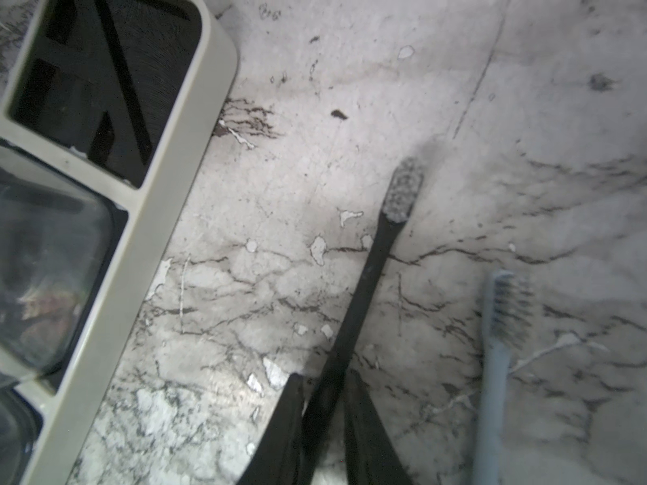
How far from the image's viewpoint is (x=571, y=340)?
0.291 ft

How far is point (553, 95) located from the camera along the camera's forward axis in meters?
0.093

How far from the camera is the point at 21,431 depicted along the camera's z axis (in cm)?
10.3

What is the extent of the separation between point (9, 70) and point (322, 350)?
0.200 m

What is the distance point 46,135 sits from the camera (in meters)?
0.109

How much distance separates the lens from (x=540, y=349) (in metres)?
0.090

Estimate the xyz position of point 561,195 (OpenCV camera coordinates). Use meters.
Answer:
(0.080, -0.015, 0.091)

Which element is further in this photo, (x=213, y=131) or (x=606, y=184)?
(x=213, y=131)

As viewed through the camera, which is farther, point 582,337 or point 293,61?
point 293,61

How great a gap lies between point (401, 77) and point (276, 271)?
0.085 m

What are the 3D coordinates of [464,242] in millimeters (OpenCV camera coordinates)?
(50, 0, 95)

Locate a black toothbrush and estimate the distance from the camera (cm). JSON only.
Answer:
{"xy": [369, 269], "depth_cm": 9.7}

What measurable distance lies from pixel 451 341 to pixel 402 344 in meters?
0.016

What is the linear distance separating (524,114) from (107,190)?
0.154 m

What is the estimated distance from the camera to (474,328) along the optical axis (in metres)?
0.094

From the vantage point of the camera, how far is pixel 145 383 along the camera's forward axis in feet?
0.375

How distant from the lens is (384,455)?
0.204 feet
